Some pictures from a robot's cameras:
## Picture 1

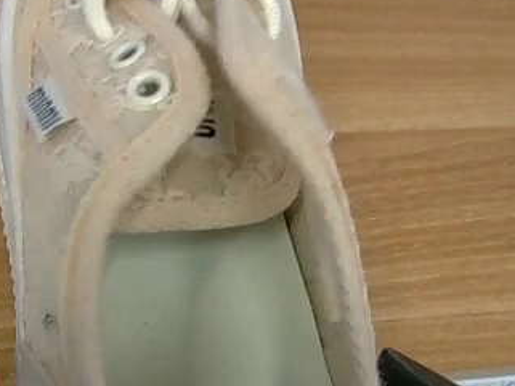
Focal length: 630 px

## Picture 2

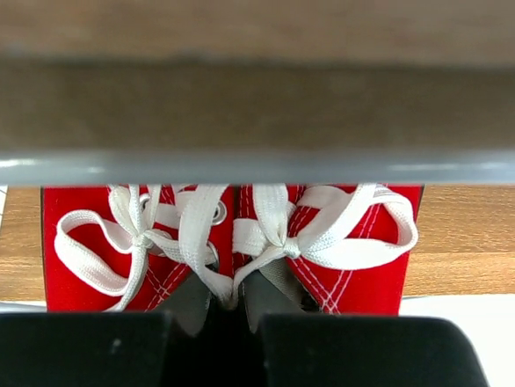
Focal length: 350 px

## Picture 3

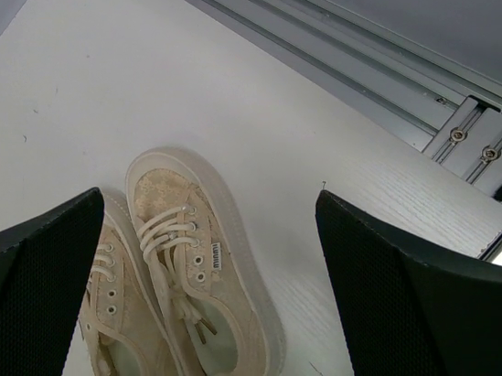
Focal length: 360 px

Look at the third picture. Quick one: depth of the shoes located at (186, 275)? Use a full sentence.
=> The distance between the camera and the shoes located at (186, 275) comes out to 11.6 in.
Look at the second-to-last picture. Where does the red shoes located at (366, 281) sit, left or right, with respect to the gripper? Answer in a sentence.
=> Horizontally, the red shoes located at (366, 281) are offset from the gripper to the right.
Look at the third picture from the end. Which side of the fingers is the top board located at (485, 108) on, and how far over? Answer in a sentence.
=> Lining my fingers up with the top board located at (485, 108) takes a sideways move of 4.6 in to the right.
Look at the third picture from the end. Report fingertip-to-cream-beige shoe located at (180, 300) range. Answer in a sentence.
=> The cream-beige shoe located at (180, 300) lies roughly 1.3 in from the fingertips.
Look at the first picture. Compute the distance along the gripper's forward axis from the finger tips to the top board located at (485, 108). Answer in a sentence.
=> Depth-wise, along the approach, the top board located at (485, 108) lies in front of the fingers by 5.0 in.
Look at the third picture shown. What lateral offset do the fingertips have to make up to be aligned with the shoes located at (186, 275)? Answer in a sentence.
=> Seen from the wrist camera, the shoes located at (186, 275) are offset from the fingertips by 0.8 in to the left.
